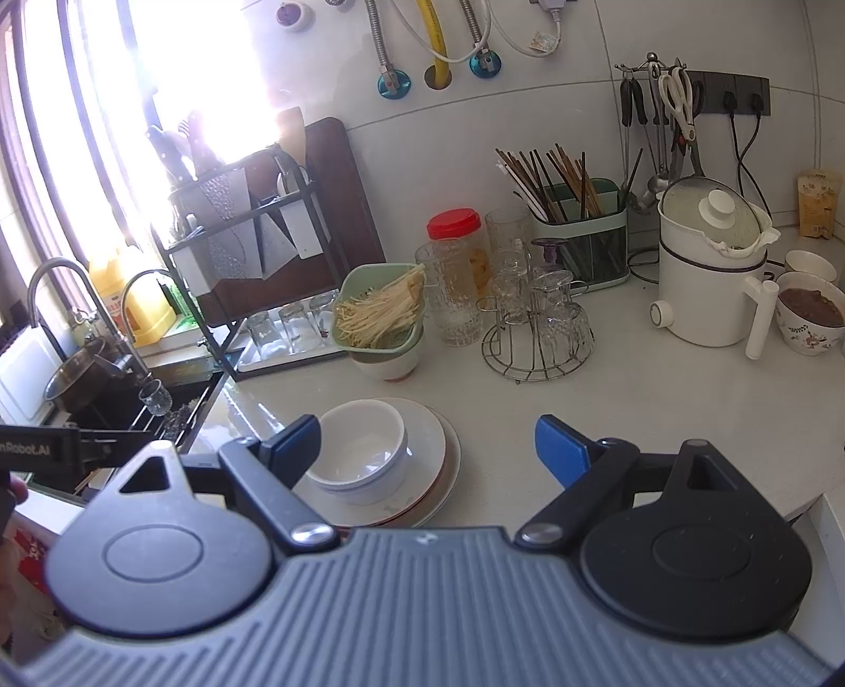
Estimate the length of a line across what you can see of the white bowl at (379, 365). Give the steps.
Real size: about 8.5 cm
Opposite edges: (360, 369), (419, 357)
Apparent size = sqrt((419 - 360)^2 + (369 - 357)^2) = 60 px
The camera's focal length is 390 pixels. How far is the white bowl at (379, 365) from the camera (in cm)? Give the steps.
Distance from the camera = focal length * real size / apparent size = 390 * 8.5 / 60 = 55.2 cm
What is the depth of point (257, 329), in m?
0.71
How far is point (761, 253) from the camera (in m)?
0.36
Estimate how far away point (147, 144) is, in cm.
44.4
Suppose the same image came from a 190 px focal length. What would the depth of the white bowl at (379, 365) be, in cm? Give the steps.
Distance from the camera = focal length * real size / apparent size = 190 * 8.5 / 60 = 26.9 cm
